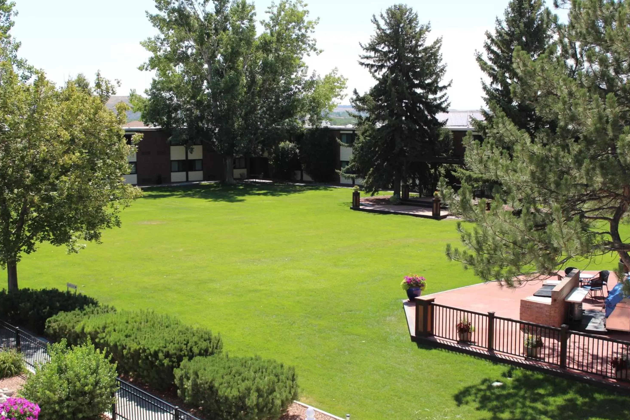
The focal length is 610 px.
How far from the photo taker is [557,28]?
13.2 metres

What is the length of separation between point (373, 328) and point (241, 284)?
229 inches

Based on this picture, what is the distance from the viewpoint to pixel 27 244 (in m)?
16.1

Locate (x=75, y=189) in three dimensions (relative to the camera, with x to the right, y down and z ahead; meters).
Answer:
(-6.21, -0.53, 15.81)

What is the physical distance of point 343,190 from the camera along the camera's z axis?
47.3m

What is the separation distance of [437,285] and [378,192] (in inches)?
1038

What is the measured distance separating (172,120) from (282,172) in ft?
36.6

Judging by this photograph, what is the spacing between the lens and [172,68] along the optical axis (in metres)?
52.0

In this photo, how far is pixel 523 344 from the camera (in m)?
13.8

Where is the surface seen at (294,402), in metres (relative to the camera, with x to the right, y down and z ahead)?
(-0.38, 3.53, 11.14)

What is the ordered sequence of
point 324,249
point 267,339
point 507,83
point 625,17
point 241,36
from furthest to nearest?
point 241,36, point 507,83, point 324,249, point 267,339, point 625,17

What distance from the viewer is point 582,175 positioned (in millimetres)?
11023

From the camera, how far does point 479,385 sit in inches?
475

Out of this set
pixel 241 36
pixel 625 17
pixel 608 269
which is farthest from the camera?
pixel 241 36

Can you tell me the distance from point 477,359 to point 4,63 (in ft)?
46.3

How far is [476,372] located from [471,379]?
16.7 inches

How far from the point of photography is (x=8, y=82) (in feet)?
52.8

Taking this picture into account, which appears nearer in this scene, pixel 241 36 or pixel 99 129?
pixel 99 129

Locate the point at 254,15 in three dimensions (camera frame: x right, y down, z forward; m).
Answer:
(-5.03, -16.08, 50.46)

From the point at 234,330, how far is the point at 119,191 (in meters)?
5.46

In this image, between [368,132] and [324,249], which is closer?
[324,249]

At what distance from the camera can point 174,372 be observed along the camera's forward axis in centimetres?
1094

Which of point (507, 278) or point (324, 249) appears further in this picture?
point (324, 249)
